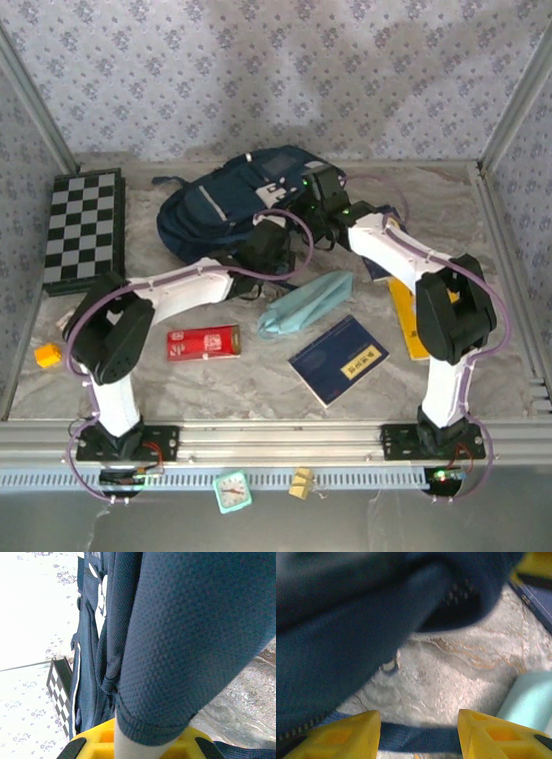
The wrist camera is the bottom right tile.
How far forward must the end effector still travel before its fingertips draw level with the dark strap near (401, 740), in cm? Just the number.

4.5

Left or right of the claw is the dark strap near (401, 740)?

left

